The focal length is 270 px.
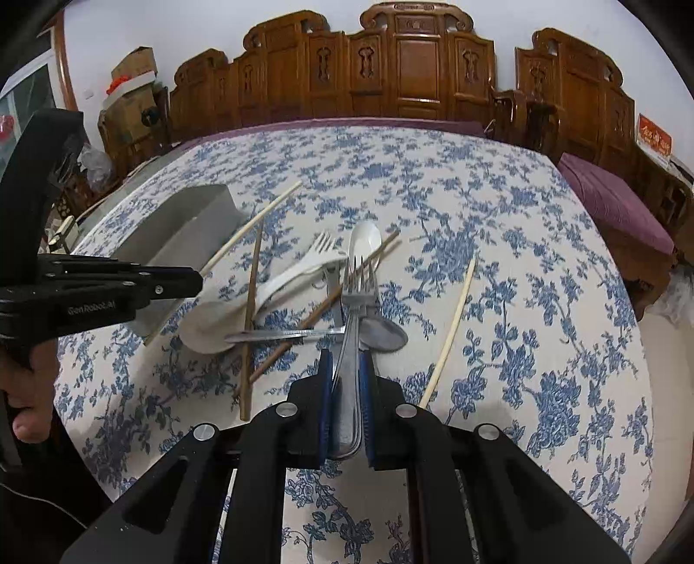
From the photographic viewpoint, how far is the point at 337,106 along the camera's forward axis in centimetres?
108.0

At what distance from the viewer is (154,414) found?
0.17 m

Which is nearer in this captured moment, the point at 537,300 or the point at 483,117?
the point at 537,300

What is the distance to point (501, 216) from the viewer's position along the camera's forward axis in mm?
286

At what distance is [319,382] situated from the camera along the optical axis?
9.6 centimetres

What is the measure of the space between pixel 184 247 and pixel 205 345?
123 millimetres

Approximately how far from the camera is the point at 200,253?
270 mm

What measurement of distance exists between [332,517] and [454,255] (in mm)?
246

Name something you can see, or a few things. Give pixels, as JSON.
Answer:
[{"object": "cardboard box", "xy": [134, 65]}]

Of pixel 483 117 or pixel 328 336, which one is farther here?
pixel 483 117

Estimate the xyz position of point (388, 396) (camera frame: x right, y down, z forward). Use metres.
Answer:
(0.016, 0.037, 0.091)

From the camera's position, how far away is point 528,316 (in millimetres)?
193

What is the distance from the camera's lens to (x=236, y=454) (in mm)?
65

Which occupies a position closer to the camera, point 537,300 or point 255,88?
point 537,300

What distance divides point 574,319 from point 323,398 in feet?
0.80

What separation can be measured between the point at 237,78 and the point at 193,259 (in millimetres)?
1585

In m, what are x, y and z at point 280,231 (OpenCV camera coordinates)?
(-0.077, -0.073, 0.305)

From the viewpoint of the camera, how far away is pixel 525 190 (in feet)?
1.08
